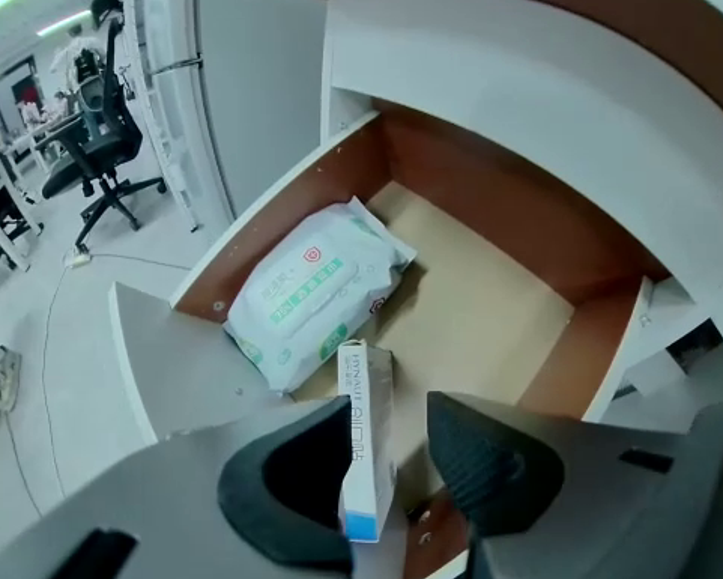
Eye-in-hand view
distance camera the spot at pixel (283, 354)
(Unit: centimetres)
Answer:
20 centimetres
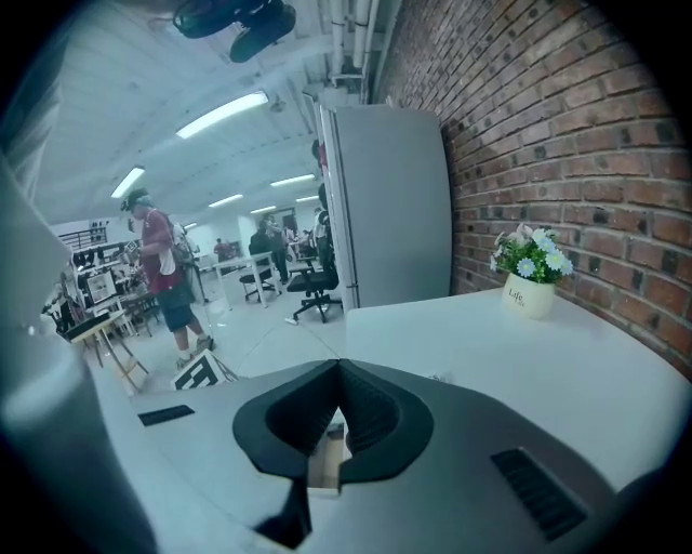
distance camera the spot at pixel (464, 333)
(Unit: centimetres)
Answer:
25 centimetres
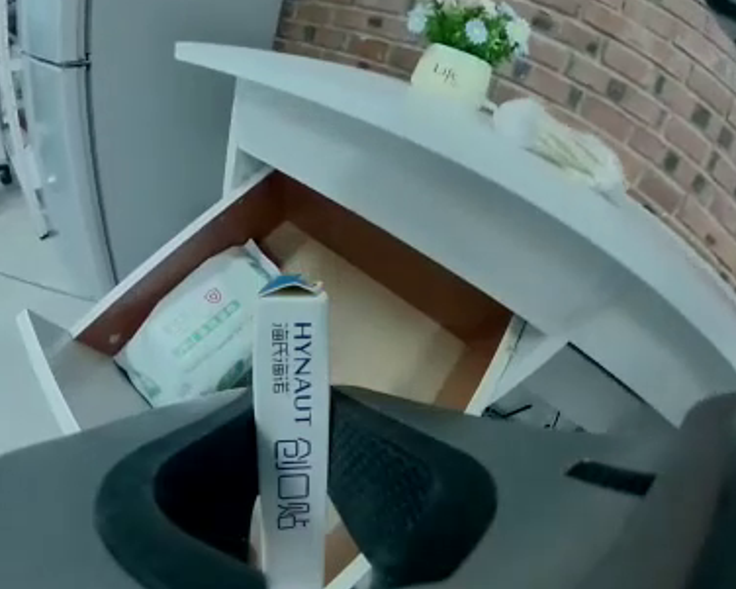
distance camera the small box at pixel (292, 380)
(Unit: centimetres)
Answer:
9 centimetres
